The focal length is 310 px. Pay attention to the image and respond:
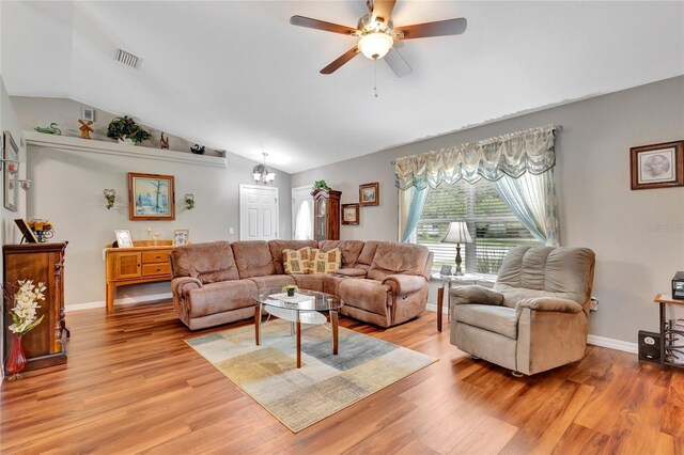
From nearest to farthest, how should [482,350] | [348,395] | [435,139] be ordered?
[348,395]
[482,350]
[435,139]

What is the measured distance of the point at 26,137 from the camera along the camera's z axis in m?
4.21

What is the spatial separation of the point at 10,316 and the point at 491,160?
4975 millimetres

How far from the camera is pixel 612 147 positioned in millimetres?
2945

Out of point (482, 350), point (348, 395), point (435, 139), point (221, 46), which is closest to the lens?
point (348, 395)

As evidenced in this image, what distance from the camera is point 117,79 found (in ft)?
13.2

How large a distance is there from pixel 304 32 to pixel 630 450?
3631 mm

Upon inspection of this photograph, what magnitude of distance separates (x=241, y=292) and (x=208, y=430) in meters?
2.12

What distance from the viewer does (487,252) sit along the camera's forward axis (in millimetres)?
3930

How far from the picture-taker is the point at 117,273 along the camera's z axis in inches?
177

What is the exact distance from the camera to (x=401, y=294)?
360 cm

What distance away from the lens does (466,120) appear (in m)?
3.76

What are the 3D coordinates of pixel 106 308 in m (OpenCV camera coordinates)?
(-3.50, 1.20, 4.58)

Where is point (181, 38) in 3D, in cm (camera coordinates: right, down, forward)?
(-158, -185, 302)

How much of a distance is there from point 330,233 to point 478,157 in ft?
9.35

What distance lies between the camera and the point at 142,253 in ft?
15.5

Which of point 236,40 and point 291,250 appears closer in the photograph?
point 236,40

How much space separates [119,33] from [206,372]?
341 cm

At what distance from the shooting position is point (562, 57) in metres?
2.56

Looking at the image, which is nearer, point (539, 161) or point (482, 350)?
point (482, 350)

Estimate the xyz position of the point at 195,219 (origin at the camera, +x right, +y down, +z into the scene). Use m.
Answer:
(-2.74, -0.15, 5.74)

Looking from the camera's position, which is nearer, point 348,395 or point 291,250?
point 348,395

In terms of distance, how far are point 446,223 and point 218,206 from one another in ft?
13.9
